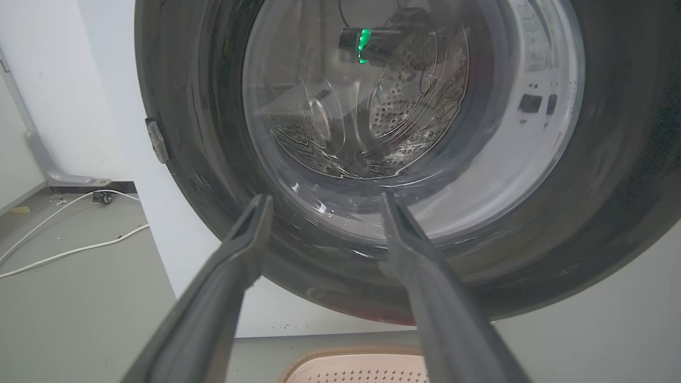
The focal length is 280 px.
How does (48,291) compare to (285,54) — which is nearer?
(285,54)

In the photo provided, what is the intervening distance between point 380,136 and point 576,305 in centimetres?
68.4

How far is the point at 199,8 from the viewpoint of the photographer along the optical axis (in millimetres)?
227

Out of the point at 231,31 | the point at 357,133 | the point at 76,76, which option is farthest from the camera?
the point at 76,76

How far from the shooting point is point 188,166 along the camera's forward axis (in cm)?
29.5

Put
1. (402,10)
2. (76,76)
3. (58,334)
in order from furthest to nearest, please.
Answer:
(76,76) > (58,334) > (402,10)

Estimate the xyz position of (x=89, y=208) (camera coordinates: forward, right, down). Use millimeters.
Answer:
(906, -872, 58)

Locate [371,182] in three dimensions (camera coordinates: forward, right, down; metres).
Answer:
(0.418, 0.046, -0.013)

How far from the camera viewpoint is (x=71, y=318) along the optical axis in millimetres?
571

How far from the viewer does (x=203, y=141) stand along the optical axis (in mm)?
292

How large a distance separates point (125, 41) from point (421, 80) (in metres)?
0.328

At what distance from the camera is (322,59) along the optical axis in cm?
32.4

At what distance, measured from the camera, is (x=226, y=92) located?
11.15 inches

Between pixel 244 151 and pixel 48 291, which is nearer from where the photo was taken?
pixel 244 151

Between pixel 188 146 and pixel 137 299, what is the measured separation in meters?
0.550

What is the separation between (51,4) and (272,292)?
967 millimetres

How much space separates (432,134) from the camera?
399 mm

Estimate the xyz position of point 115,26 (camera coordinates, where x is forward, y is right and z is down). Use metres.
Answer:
(0.243, -0.214, -0.158)

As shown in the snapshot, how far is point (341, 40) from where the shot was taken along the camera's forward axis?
0.315 meters

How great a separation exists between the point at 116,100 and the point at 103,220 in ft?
2.659

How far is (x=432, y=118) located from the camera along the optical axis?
0.385m

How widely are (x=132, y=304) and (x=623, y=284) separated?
1240 millimetres

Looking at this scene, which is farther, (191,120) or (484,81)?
(484,81)
